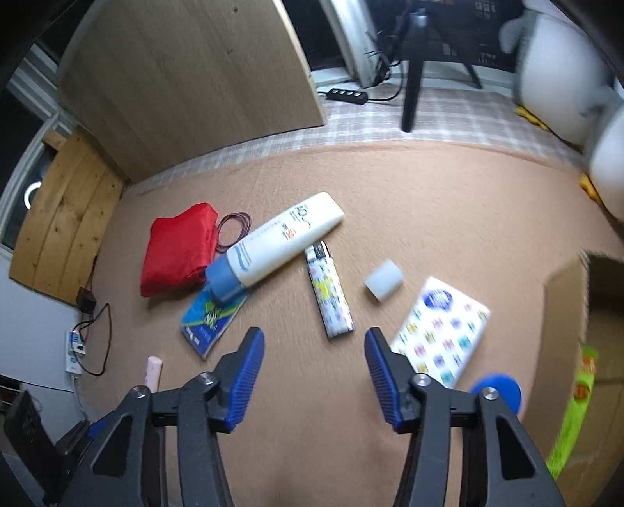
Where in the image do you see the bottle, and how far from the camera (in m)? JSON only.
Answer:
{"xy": [281, 242], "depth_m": 0.213}

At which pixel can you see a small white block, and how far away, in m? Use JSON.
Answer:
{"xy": [384, 281], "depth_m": 0.184}

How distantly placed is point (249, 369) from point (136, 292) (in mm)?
357

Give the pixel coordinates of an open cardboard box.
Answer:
(566, 312)

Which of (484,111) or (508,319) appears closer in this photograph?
(508,319)

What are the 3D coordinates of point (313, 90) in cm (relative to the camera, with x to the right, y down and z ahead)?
(0.0, -23.2, 24.8)

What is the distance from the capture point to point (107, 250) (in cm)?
43.8

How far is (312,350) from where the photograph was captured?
197 mm

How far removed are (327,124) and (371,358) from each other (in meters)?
0.308

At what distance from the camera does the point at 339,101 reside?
304 mm

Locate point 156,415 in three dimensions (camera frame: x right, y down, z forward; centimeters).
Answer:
(-5.2, 4.8, 5.7)

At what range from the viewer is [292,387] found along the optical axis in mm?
192

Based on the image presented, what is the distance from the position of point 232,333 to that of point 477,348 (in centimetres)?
22.6

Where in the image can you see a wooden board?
(187, 78)

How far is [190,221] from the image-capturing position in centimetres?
25.5

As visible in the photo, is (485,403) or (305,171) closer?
(485,403)

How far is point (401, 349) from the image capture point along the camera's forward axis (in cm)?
14.7

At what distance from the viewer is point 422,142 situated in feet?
0.742

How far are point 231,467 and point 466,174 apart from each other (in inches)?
15.42

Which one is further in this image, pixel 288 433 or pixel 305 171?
pixel 305 171

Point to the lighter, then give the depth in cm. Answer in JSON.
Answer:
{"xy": [330, 291], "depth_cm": 19.9}

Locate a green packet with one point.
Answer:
[573,410]

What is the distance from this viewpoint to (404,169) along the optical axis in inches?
8.78
